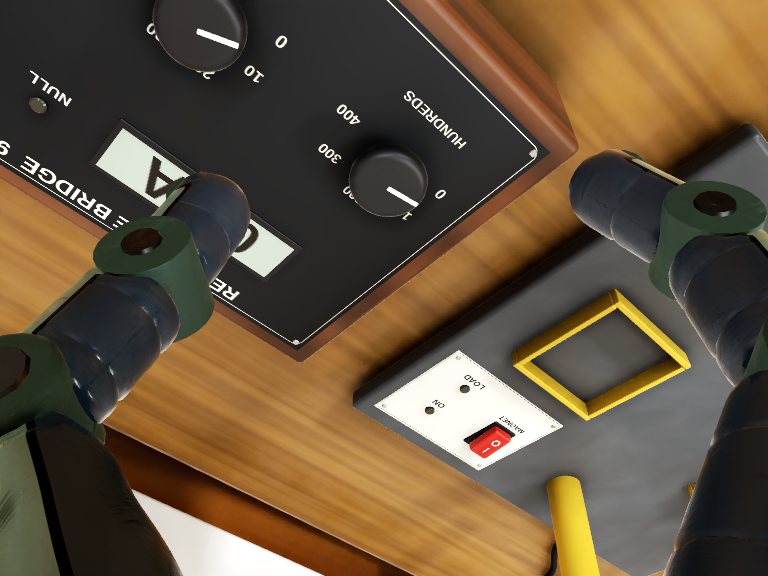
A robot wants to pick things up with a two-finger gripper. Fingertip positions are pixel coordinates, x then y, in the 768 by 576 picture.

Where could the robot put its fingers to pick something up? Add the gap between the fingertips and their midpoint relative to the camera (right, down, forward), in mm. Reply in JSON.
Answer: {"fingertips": [[548, 314], [584, 330]], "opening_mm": 27, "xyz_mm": [111, 21, 402]}

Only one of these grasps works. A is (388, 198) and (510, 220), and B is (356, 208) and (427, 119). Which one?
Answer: B

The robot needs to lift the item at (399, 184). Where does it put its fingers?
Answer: [[323, 161], [454, 168]]

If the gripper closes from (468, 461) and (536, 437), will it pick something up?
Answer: No

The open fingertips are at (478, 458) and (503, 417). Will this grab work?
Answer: Yes

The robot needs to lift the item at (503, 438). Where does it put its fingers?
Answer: [[472, 426], [506, 449]]

